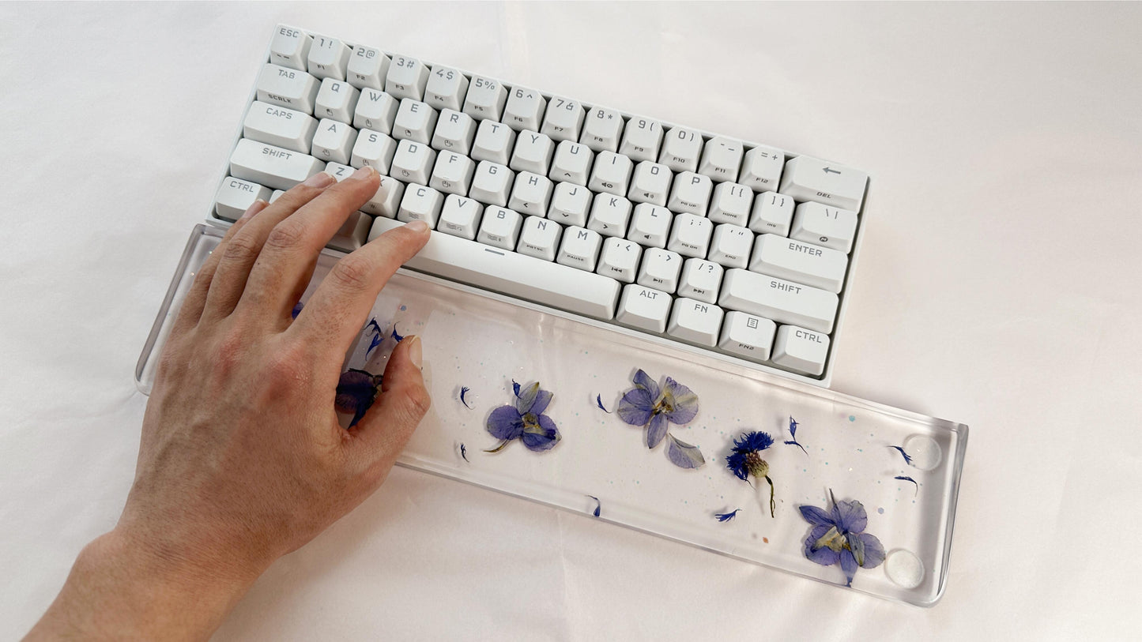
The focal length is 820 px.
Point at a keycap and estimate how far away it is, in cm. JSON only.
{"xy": [513, 274], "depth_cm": 37.0}
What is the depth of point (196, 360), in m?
0.356
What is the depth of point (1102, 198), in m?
0.426
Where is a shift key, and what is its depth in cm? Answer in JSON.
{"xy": [779, 300], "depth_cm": 36.7}
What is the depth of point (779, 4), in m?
0.448
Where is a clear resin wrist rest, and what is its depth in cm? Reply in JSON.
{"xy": [667, 403], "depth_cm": 37.8}
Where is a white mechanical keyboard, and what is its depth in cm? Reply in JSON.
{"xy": [563, 198], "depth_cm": 37.4}
